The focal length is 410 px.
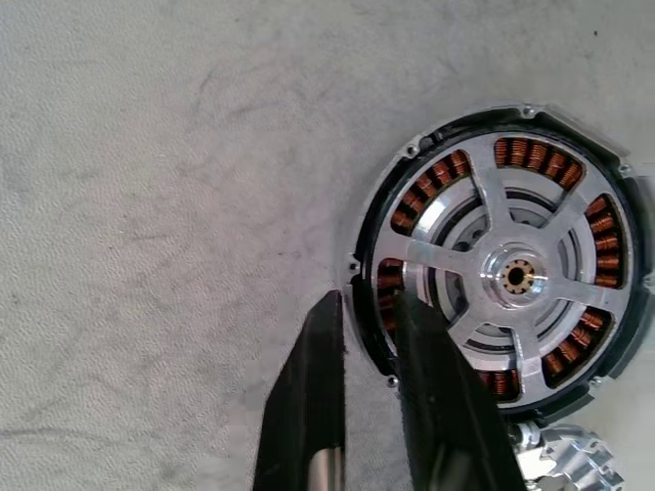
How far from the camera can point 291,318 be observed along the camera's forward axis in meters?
0.13

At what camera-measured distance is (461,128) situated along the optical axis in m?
0.12

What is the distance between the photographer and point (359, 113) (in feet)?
0.45

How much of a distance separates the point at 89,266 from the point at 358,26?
0.380ft

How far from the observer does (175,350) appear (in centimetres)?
12.4

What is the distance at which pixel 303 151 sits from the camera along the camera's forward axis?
0.13 m

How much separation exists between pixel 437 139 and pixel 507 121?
22 millimetres

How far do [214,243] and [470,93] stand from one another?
0.347 feet

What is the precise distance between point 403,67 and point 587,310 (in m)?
0.10

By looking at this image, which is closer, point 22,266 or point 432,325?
point 432,325

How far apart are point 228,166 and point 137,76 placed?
38 millimetres

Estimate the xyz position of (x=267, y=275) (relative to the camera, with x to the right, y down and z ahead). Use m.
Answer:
(-0.018, 0.010, 0.130)

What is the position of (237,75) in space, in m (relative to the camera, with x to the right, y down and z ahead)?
(-0.027, -0.054, 0.127)

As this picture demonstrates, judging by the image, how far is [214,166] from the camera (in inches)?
4.95

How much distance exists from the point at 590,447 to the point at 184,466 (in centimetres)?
12.3

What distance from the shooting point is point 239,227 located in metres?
0.13

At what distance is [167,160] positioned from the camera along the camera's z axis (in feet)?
0.40

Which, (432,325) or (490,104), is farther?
(490,104)

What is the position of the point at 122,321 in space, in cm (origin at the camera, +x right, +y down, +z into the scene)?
(-6.0, 2.3, 12.1)

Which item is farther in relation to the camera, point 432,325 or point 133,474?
point 133,474

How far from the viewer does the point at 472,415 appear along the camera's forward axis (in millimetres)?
64
